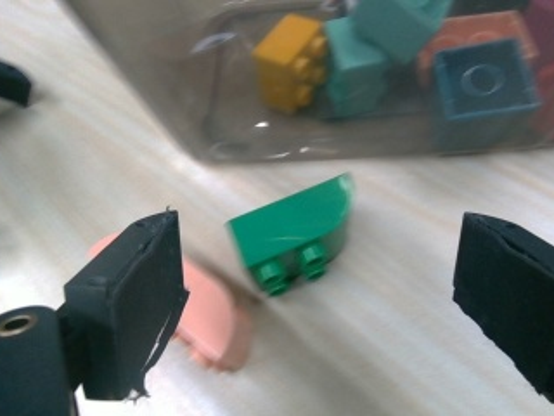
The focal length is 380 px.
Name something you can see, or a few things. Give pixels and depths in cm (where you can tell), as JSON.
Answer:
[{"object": "green sloped brick", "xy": [295, 234], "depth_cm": 13.1}, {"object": "clear brown container", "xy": [180, 96]}]

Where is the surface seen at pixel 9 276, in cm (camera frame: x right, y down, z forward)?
(-12.2, 3.1, 17.3)

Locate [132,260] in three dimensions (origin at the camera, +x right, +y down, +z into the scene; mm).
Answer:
(-27, 10, 71)

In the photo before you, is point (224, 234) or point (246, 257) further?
point (224, 234)

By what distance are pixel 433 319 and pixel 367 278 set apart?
0.03m

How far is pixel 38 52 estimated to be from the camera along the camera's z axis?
24.8 centimetres

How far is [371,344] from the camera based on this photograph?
0.459 feet

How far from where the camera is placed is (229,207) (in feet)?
0.57

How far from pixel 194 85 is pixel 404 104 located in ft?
0.25

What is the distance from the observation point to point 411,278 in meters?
0.15

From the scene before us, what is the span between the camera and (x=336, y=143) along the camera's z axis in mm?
165

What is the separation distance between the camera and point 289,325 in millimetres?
147

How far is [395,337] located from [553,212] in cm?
8.6

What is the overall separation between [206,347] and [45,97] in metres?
0.19

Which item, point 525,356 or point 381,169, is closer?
point 525,356

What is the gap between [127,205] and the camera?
0.18 meters

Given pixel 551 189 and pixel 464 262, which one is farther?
pixel 551 189

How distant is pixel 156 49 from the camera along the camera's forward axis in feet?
0.39
